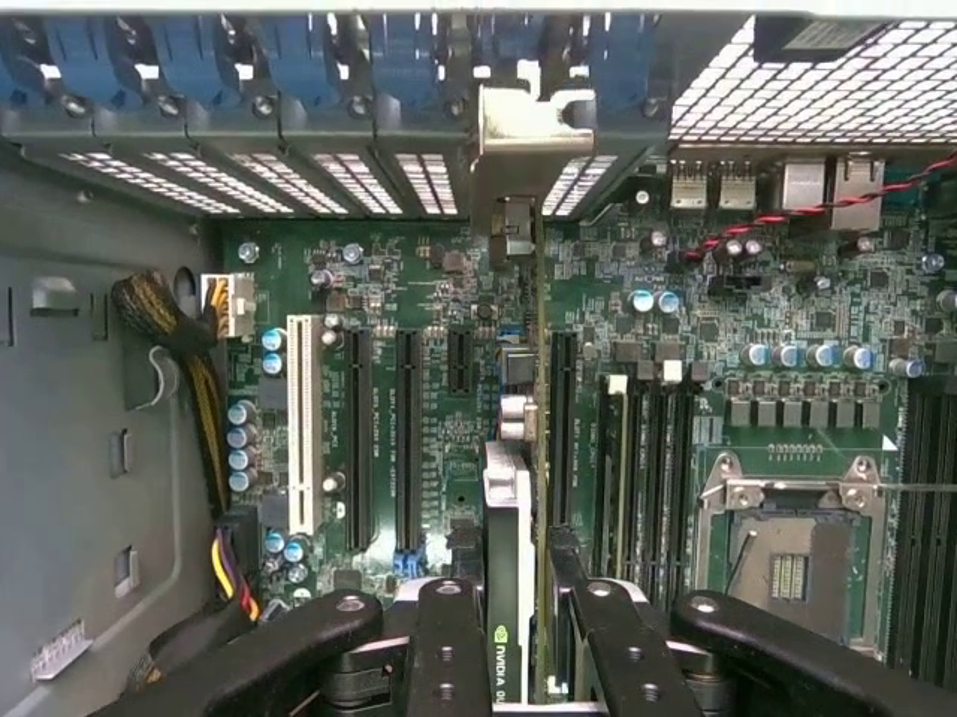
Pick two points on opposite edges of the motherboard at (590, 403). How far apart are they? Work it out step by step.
Real size: about 27.5 cm
Opposite edges: (230, 380), (906, 424)
Size in the image = sqrt((906 - 230)^2 + (424 - 380)^2) = 677 px
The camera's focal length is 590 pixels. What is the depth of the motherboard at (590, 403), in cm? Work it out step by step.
Distance from the camera = focal length * real size / size in the image = 590 * 27.5 / 677 = 24.0 cm
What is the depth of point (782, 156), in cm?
19.9
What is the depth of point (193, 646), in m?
0.183
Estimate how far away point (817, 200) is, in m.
0.202
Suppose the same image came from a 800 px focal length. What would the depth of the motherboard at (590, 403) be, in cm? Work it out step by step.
Distance from the camera = focal length * real size / size in the image = 800 * 27.5 / 677 = 32.5 cm
